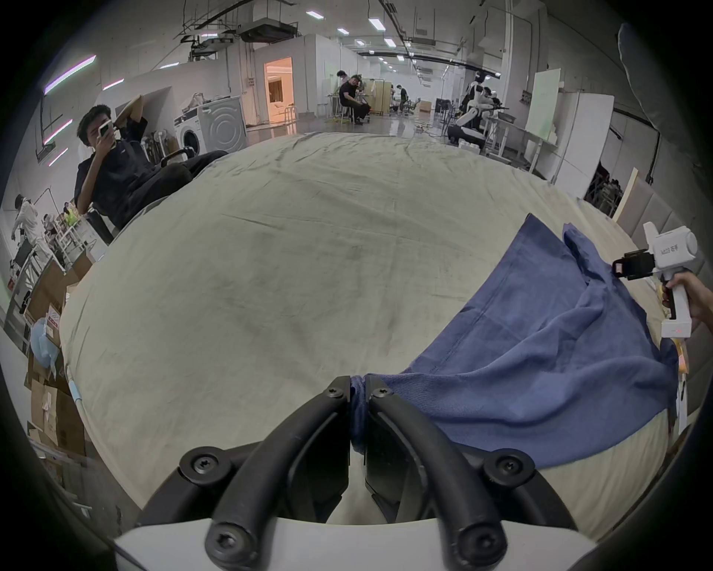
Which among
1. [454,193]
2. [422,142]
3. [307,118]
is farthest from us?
[307,118]

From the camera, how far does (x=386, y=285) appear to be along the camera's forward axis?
0.204 m

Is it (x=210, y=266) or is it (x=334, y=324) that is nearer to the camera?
(x=334, y=324)

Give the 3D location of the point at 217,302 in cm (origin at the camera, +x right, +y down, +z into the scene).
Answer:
(-14.2, 1.6, 18.6)

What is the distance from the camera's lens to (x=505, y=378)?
12.9 cm

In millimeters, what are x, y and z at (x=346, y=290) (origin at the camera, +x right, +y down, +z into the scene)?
(-10, 3, 200)

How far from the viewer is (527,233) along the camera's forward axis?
269 mm

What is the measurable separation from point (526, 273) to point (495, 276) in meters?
0.054

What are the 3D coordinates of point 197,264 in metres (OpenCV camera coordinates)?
(-0.207, -0.029, 0.223)

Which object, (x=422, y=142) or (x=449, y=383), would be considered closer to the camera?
(x=449, y=383)

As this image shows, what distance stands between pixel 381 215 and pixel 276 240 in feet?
0.478

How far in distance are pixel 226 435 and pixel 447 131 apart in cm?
437.7

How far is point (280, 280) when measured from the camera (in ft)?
0.678

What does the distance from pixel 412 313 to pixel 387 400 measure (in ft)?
0.372

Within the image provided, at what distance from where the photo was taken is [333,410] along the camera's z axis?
76mm

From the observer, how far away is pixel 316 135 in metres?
0.737

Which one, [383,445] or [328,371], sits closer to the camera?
[383,445]

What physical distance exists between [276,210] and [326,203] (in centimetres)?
7.8

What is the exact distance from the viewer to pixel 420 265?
224 millimetres

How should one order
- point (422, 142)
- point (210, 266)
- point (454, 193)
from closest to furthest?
1. point (210, 266)
2. point (454, 193)
3. point (422, 142)

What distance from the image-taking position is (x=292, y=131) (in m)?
3.776

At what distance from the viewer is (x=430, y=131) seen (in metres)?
3.608

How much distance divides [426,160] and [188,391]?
2.215ft
